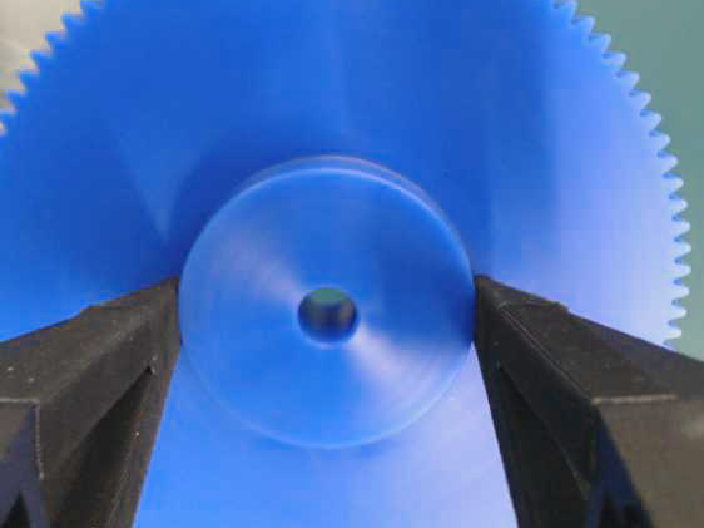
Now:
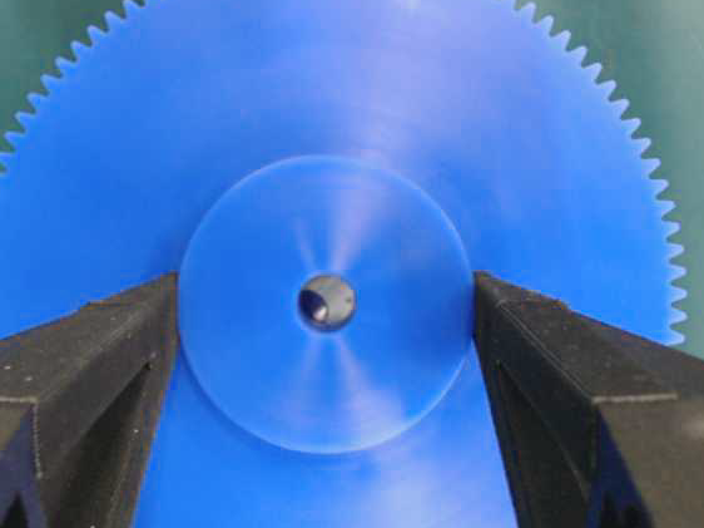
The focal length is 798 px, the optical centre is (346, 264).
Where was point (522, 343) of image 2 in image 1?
on the gripper
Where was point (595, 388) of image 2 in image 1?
on the gripper
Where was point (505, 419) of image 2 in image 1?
on the gripper
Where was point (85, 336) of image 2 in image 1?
on the gripper
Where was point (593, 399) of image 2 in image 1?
on the gripper
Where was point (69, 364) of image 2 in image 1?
on the gripper
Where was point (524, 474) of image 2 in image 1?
on the gripper
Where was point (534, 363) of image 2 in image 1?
on the gripper
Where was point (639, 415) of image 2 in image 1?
on the gripper
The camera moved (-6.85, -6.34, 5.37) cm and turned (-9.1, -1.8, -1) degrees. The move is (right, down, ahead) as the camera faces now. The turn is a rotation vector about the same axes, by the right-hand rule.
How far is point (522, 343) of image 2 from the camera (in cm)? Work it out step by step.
In image 1: it moves with the camera, so can't triangulate
Depth ≈ 12.8 cm
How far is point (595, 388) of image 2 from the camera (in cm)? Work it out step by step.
In image 1: it moves with the camera, so can't triangulate
Depth ≈ 10.2 cm
